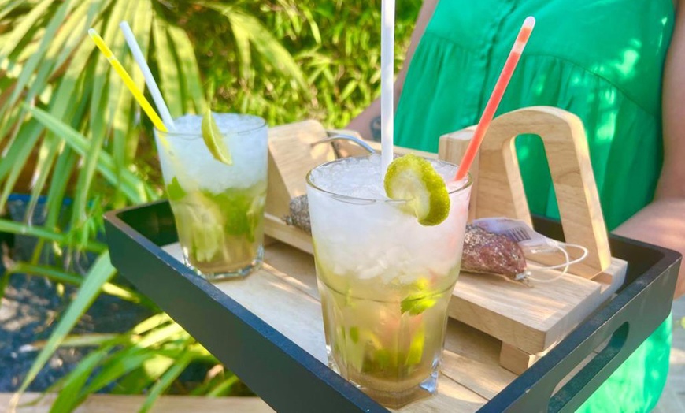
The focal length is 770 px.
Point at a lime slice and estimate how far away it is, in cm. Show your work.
Position in the image: (418, 188)
Opposite edges: (394, 160), (444, 220)
Apparent span = sqrt((444 - 394)^2 + (220 - 160)^2) = 78 px
Actual span: about 4.0 cm
Depth = focal length * actual span / apparent span = 770 * 4.0 / 78 = 39.5 cm
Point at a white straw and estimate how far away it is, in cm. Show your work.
Position in the image: (147, 76)
Opposite edges: (122, 21), (172, 130)
Apparent span = sqrt((172 - 122)^2 + (130 - 21)^2) = 120 px
Actual span: about 8.7 cm
Depth = focal length * actual span / apparent span = 770 * 8.7 / 120 = 55.8 cm
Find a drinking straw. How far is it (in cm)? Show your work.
Position in the image: (495, 96)
Opposite edges: (457, 180), (531, 16)
Apparent span = sqrt((531 - 457)^2 + (180 - 16)^2) = 180 px
Actual span: about 9.8 cm
Depth = focal length * actual span / apparent span = 770 * 9.8 / 180 = 41.9 cm
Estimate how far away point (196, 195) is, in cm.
57.7
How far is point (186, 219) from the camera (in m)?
0.587
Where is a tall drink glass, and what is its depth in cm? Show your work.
Position in the image: (383, 278)
Opposite edges: (366, 158), (399, 406)
Apparent span = sqrt((399 - 366)^2 + (406 - 158)^2) = 250 px
Actual span: about 14.2 cm
Depth = focal length * actual span / apparent span = 770 * 14.2 / 250 = 43.7 cm
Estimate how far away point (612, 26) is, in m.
0.684
